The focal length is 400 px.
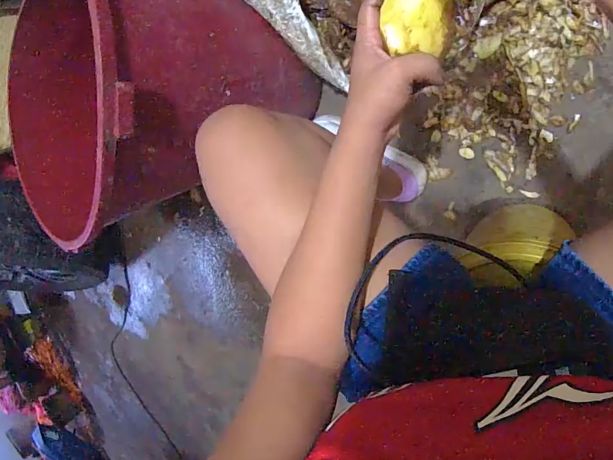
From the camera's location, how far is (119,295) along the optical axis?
1489 mm

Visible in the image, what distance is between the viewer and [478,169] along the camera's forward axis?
69.3 centimetres

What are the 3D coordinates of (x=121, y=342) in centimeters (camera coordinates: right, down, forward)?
(-86.9, 50.2, 163.8)

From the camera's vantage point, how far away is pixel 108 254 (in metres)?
1.441

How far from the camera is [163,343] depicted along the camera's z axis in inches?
56.83

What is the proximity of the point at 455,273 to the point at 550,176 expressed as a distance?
409 millimetres

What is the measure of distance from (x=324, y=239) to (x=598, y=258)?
0.625m

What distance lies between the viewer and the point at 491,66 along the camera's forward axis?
1.982 ft

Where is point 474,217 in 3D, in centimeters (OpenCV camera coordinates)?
(32.7, -2.4, 72.9)

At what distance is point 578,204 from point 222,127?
632 millimetres

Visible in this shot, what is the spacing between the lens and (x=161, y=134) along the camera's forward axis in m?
1.120

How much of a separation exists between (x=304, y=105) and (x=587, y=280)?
54.9 centimetres

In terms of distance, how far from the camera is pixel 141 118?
1.131 metres

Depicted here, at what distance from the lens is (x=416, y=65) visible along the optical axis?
0.276 m

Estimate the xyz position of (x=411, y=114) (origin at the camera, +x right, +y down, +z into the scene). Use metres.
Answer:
(0.197, -0.224, 0.726)

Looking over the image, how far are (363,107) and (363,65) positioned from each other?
41 mm

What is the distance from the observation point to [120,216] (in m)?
1.337
